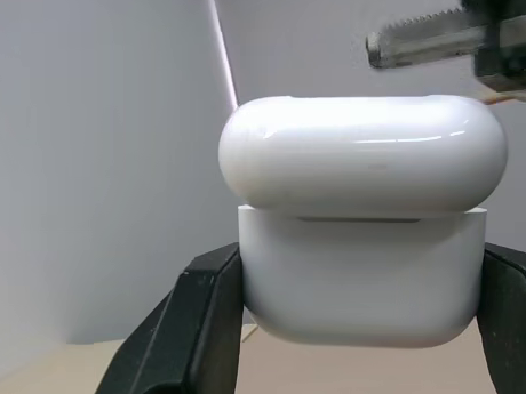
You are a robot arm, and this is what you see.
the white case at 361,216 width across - 4.7 centimetres
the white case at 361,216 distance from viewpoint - 8.0 centimetres
